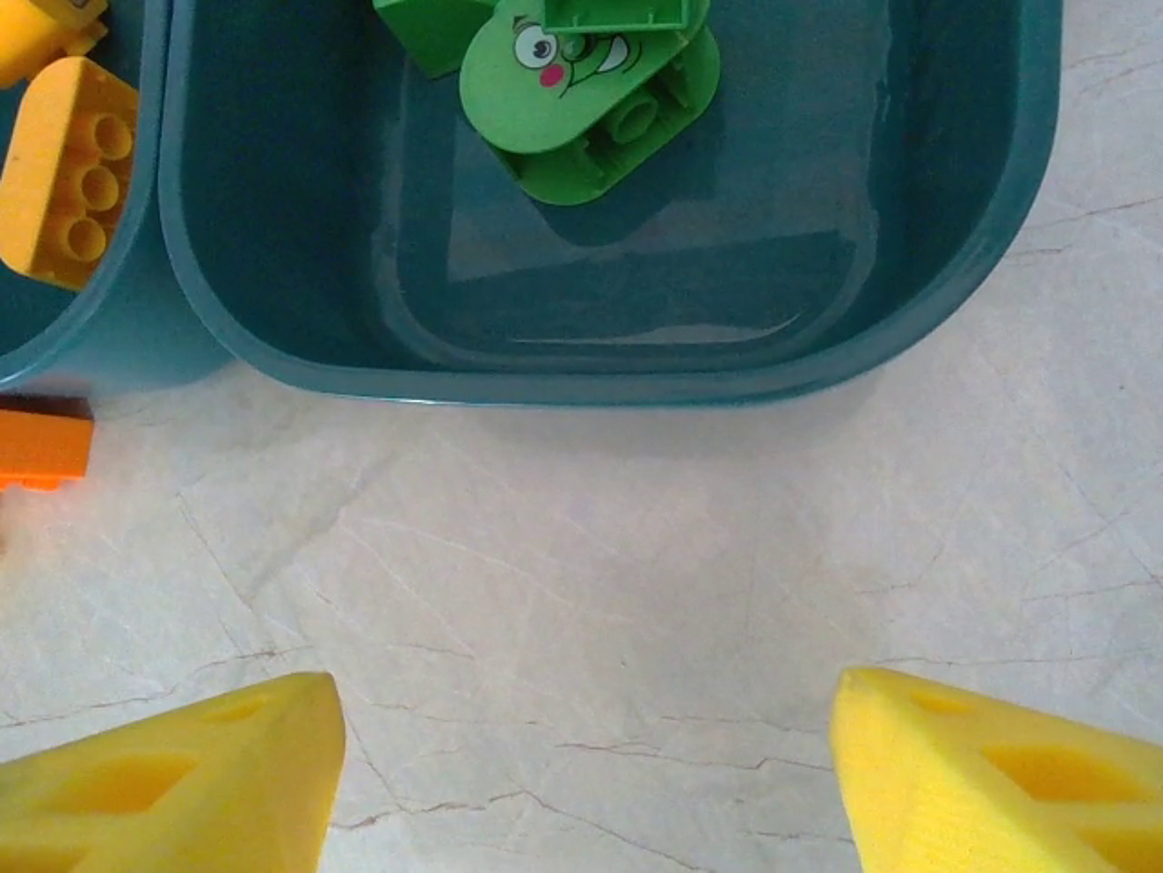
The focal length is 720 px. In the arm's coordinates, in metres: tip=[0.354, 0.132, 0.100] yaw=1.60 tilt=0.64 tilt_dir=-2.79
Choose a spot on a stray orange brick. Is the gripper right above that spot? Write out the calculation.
Stray orange brick: at (42, 446)
Where the gripper would land: (664, 627)
Offset right in the image ≈ -0.184 m
Offset up in the image ≈ 0.052 m
Image right, in the arm's axes = (cos(yaw), sin(yaw)) = (cos(1.60), sin(1.60)) = (-0.029, 1.000)
Image up, in the arm's axes = (-sin(yaw), cos(yaw)) = (-1.000, -0.029)
Move = offset right × image right + offset up × image up = -0.184 × (-0.029, 1.000) + 0.052 × (-1.000, -0.029) = (-0.047, -0.186) m
New position = tip + move = (0.354, 0.132) + (-0.047, -0.186) = (0.307, -0.054) m
Distance to move = √((-0.047)² + (-0.186)²) = 0.192 m
Lined up (within 0.02 m)? 0.192 ≥ 0.02, so no
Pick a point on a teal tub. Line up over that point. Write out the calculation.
Teal tub: at (357, 250)
Where the gripper would land: (664, 627)
Offset right in the image ≈ -0.081 m
Offset up in the image ≈ 0.102 m
Image right, in the arm's axes = (cos(yaw), sin(yaw)) = (cos(1.60), sin(1.60)) = (-0.029, 1.000)
Image up, in the arm's axes = (-sin(yaw), cos(yaw)) = (-1.000, -0.029)
Move = offset right × image right + offset up × image up = -0.081 × (-0.029, 1.000) + 0.102 × (-1.000, -0.029) = (-0.100, -0.084) m
New position = tip + move = (0.354, 0.132) + (-0.100, -0.084) = (0.254, 0.048) m
Distance to move = √((-0.100)² + (-0.084)²) = 0.131 m
Lined up before the move (within 0.02 m)? 0.131 ≥ 0.02, so no
